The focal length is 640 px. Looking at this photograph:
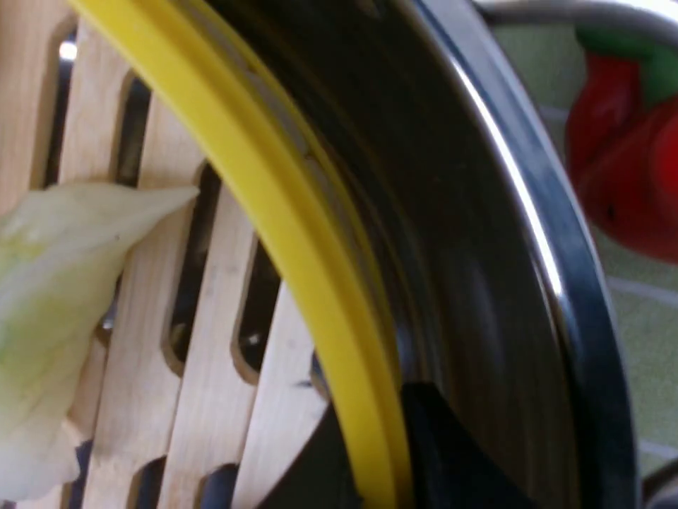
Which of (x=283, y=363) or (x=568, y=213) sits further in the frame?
(x=283, y=363)

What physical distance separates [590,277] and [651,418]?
89mm

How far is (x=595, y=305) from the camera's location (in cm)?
8.6

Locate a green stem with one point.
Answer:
[664,75]

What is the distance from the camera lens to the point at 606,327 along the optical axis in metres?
0.089

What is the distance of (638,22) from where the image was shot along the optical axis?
0.259 feet

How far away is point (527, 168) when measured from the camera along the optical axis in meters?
0.082

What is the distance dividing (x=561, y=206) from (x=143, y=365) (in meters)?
0.087

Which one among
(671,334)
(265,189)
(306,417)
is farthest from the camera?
(671,334)

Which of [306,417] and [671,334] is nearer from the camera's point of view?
[306,417]

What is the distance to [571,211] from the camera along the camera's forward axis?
83 mm

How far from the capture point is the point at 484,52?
86 mm

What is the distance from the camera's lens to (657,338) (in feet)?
0.502

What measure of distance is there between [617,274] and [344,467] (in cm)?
9.8

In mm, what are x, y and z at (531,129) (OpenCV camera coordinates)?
(25, -16, 83)

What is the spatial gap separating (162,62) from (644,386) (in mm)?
137

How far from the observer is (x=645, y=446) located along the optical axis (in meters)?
0.155

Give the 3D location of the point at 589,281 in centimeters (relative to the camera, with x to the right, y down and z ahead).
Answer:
(3.3, 0.4, 8.5)
